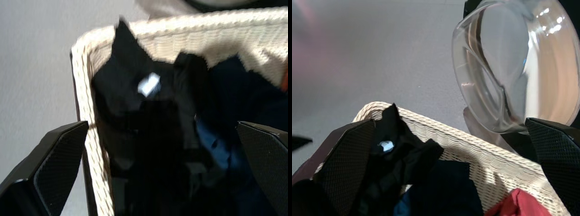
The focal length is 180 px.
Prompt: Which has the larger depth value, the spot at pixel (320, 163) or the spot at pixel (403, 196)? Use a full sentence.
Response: For the spot at pixel (320, 163) versus the spot at pixel (403, 196), the deeper object is the spot at pixel (403, 196).

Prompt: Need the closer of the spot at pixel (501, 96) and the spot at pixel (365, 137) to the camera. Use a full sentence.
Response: Comparing the spot at pixel (501, 96) and the spot at pixel (365, 137), the smaller distance from the camera belongs to the spot at pixel (365, 137).

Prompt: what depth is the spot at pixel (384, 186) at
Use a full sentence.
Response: The camera's distance to the spot at pixel (384, 186) comes out to 0.304 m.

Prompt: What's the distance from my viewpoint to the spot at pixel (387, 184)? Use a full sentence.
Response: The camera is separated from the spot at pixel (387, 184) by 0.306 m.

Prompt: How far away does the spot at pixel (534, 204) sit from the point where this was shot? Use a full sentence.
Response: Looking through the camera, the spot at pixel (534, 204) is about 0.290 m away.

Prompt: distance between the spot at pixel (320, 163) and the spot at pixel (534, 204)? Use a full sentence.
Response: The distance of the spot at pixel (320, 163) from the spot at pixel (534, 204) is about 0.339 m.

